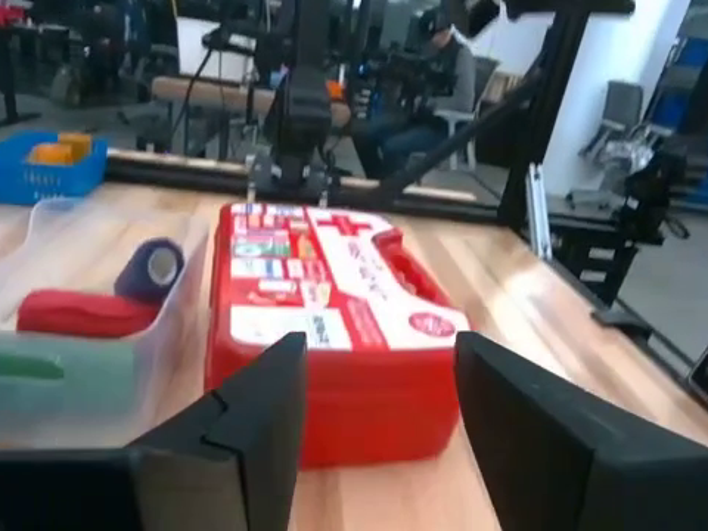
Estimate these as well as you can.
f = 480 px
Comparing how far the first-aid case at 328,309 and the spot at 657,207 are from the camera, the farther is the spot at 657,207.
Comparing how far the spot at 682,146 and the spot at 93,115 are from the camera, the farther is the spot at 93,115.
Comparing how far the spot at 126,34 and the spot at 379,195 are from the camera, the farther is the spot at 126,34.
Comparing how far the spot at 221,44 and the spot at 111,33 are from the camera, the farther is the spot at 111,33.
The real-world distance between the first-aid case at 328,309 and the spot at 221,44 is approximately 1.8m.
